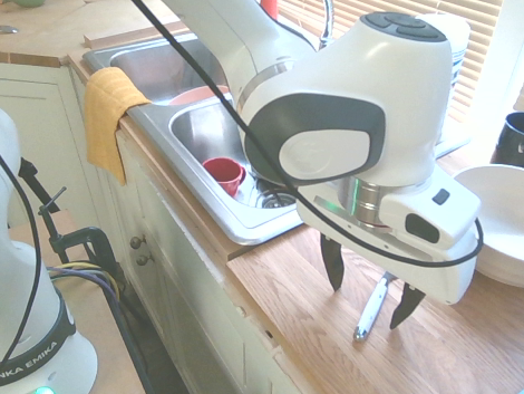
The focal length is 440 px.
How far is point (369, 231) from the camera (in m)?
0.451
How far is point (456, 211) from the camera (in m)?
0.382
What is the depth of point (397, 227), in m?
0.396
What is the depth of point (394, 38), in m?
0.317
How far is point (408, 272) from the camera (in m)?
0.435
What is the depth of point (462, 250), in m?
0.386
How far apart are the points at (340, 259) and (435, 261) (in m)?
0.141
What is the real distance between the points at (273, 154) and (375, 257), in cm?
19.8
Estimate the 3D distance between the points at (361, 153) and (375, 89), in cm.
4.9
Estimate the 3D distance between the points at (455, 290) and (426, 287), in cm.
3.2
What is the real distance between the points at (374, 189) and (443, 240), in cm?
7.0
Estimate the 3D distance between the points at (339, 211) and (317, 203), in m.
0.029
